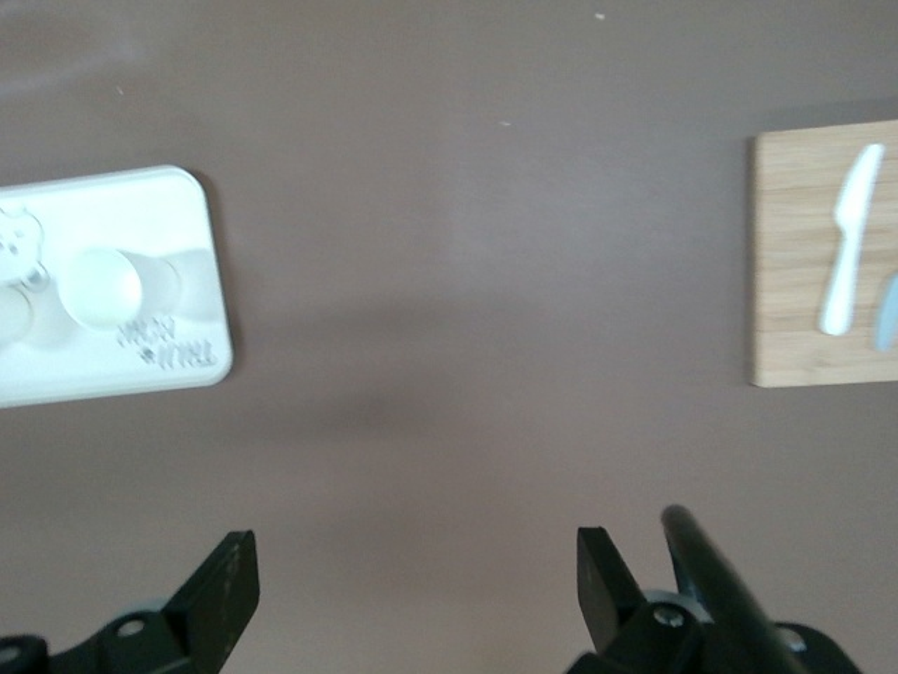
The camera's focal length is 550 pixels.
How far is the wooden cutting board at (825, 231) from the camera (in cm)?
50.7
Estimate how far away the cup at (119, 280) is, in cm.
49.1
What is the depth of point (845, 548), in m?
0.551
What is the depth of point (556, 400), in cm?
55.0
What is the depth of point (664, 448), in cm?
54.9
